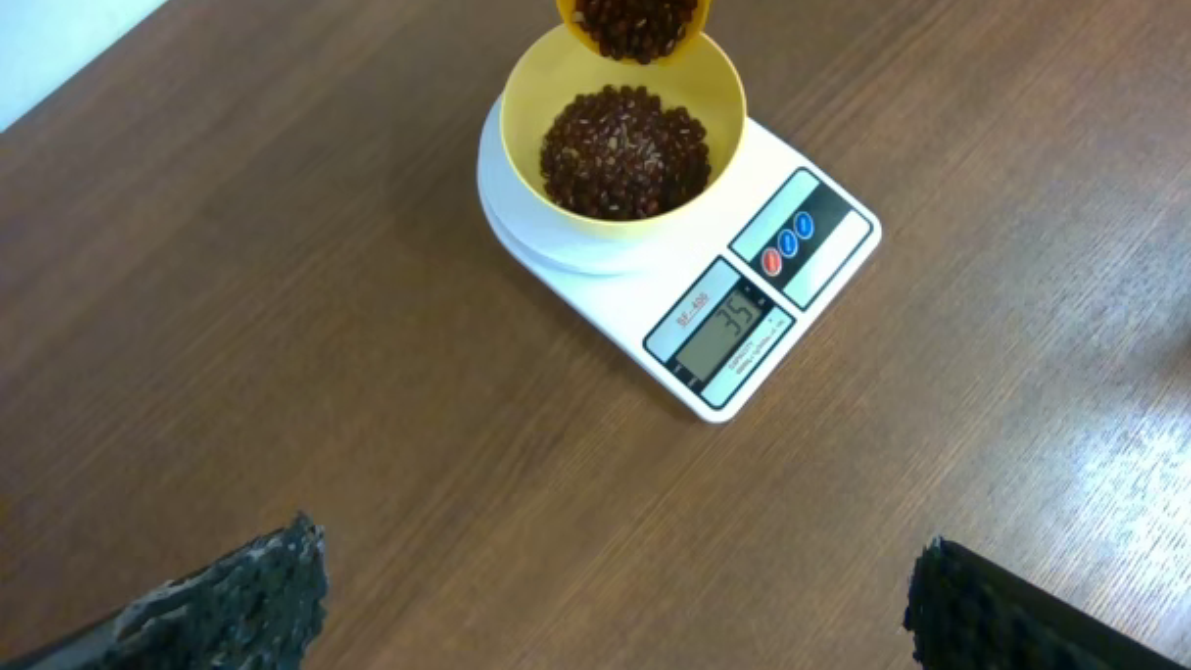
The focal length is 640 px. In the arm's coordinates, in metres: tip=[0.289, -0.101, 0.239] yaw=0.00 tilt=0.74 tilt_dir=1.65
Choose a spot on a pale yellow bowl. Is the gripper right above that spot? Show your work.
Pale yellow bowl: at (559, 71)
Going straight down, the gripper lands at: (659, 542)
Offset right in the image ≈ -0.051 m
Offset up in the image ≈ 0.239 m
Image right, in the arm's axes = (cos(yaw), sin(yaw)) = (cos(0.00), sin(0.00)) = (1.000, 0.000)
Image up, in the arm's axes = (-sin(yaw), cos(yaw)) = (0.000, 1.000)
Move = offset right * image right + offset up * image up = -0.051 * (1.000, 0.000) + 0.239 * (0.000, 1.000) = (-0.051, 0.239) m
Goal = tip + move = (0.289, -0.101) + (-0.051, 0.239) = (0.238, 0.138) m
Length of the move = sqrt((-0.051)^2 + 0.239^2) = 0.244 m
Lined up (within 0.02 m)? 0.244 >= 0.02, so no
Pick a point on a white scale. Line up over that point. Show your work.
White scale: at (708, 294)
Going straight down, the gripper lands at: (659, 542)
Offset right in the image ≈ 0.027 m
Offset up in the image ≈ 0.131 m
Image right, in the arm's axes = (cos(yaw), sin(yaw)) = (cos(0.00), sin(0.00)) = (1.000, 0.000)
Image up, in the arm's axes = (-sin(yaw), cos(yaw)) = (0.000, 1.000)
Move = offset right * image right + offset up * image up = 0.027 * (1.000, 0.000) + 0.131 * (0.000, 1.000) = (0.027, 0.131) m
Goal = tip + move = (0.289, -0.101) + (0.027, 0.131) = (0.316, 0.030) m
Length of the move = sqrt(0.027^2 + 0.131^2) = 0.134 m
Already lined up (within 0.02 m)? 0.134 >= 0.02, so no
